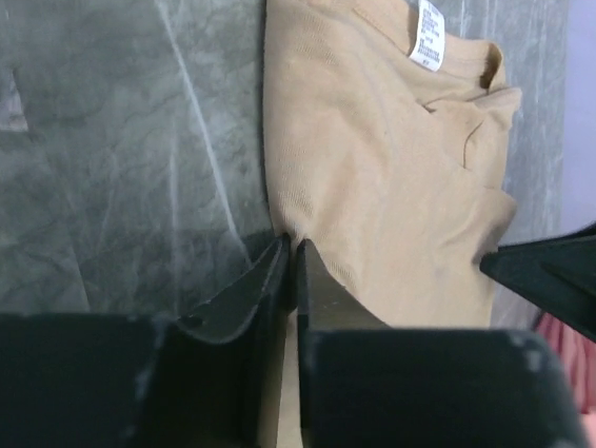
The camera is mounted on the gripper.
(1) In the photo, compared with the white care label at [430, 46], is the tan cloth at [385, 148] down or up?
Solution: down
(2) which direction does the tan cloth at [385, 148] need to go to line up with the gripper, right or left as seen in the picture?
Solution: left
(3) Please indicate whether the robot's gripper is to the left or right of the white care label at [430, 46] in the image.
Solution: left
